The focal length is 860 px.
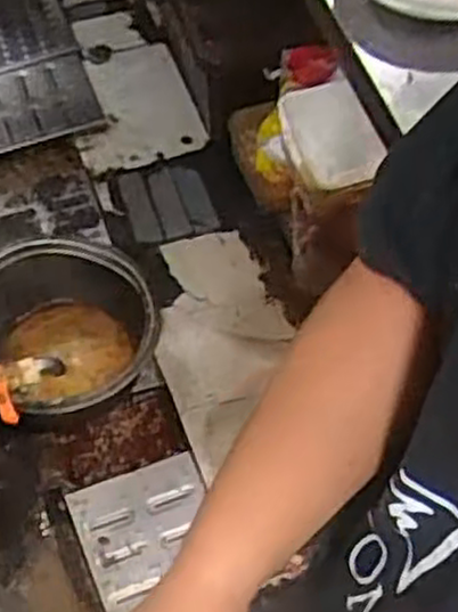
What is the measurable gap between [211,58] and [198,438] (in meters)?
0.742

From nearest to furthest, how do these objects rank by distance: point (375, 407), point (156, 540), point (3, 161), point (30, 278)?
point (375, 407)
point (156, 540)
point (30, 278)
point (3, 161)

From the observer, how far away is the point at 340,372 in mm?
456

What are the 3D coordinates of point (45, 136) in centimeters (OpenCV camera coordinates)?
(-45.4, -41.6, 214.2)

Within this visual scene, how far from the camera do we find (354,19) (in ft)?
3.717

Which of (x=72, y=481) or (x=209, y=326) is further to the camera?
(x=209, y=326)

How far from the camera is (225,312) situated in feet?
6.037

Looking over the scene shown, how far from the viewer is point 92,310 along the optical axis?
180.8 centimetres

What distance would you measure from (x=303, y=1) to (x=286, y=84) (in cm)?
16.5

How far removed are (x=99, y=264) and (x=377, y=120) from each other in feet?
2.596

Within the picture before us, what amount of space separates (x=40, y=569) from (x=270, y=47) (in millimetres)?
1091

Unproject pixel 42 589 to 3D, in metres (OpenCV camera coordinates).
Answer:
(-0.337, 0.514, 1.501)

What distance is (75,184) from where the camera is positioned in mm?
2041

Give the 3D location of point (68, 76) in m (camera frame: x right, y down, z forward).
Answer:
(-0.407, -0.577, 2.224)

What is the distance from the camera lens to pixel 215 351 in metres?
1.782

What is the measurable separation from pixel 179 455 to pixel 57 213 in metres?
0.676

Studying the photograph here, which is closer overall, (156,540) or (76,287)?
(156,540)

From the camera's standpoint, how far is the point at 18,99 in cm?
219.2

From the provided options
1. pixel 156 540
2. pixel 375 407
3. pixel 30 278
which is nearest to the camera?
pixel 375 407

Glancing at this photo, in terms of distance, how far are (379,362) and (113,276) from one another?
1.406m

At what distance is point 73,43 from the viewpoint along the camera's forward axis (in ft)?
7.531

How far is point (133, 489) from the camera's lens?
1.605 metres
